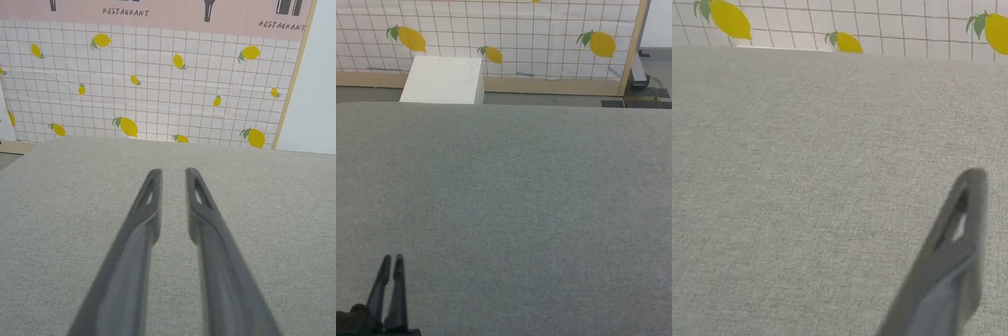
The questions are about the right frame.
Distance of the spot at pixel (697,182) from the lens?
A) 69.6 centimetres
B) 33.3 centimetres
B) 33.3 centimetres
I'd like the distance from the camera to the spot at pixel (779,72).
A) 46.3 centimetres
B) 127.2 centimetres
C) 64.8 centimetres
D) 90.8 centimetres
A) 46.3 centimetres
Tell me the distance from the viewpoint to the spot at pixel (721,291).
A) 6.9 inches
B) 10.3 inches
B) 10.3 inches
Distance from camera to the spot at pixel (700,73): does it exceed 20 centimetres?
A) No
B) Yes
B) Yes
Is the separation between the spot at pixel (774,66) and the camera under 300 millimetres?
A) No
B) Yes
A) No
